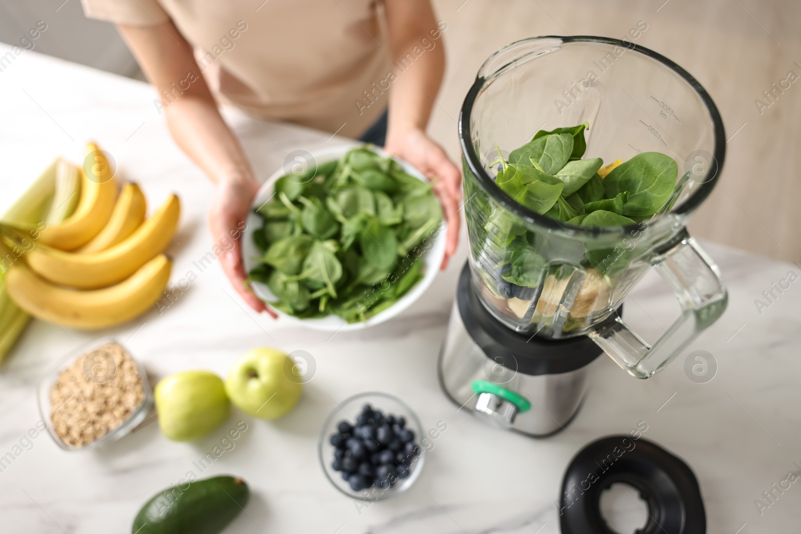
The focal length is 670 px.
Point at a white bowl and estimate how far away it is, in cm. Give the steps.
Position in the image: (336, 320)
Endpoints: (247, 225), (431, 282)
Size in the image = √((431 - 247)² + (282 - 225)²) = 193 px
Physical size ≈ 20.8 cm
Distance = focal length · physical size / size in the image = 670 · 20.8 / 193 = 72.2 cm
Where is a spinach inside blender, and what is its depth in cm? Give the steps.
Position in the image: (572, 202)
Endpoints: (487, 242), (671, 157)
Size in the image = √((671 - 487)² + (242 - 157)²) = 203 px
Physical size ≈ 15.1 cm
Distance = focal length · physical size / size in the image = 670 · 15.1 / 203 = 49.8 cm
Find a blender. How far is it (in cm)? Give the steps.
Position in the image: (565, 286)
Endpoints: (524, 433), (623, 42)
Size in the image = √((623 - 524)² + (433 - 42)²) = 403 px
Physical size ≈ 32.4 cm
Distance = focal length · physical size / size in the image = 670 · 32.4 / 403 = 53.9 cm
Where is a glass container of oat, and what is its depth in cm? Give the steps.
Position in the image: (94, 396)
Endpoints: (50, 433), (138, 362)
Size in the image = √((138 - 50)² + (433 - 362)²) = 113 px
Physical size ≈ 12.4 cm
Distance = focal length · physical size / size in the image = 670 · 12.4 / 113 = 73.5 cm
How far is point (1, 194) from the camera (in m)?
0.889
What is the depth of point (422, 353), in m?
0.761
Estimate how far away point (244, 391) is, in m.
0.695
